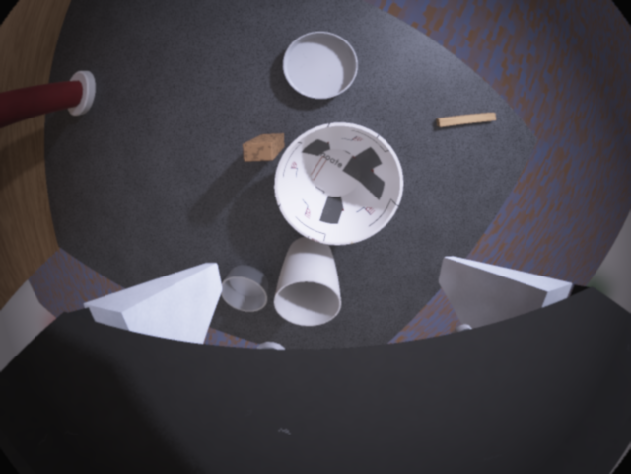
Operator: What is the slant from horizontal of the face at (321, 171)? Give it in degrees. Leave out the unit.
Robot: 0
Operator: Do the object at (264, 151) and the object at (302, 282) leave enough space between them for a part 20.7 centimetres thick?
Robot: no
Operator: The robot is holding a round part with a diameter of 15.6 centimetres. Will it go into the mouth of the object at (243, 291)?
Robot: no
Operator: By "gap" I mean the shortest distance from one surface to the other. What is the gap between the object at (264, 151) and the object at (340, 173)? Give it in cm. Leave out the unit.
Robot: 0.7
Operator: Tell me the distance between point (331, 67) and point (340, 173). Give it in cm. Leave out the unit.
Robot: 15.4
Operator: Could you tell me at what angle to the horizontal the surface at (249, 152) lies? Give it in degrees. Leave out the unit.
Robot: 0
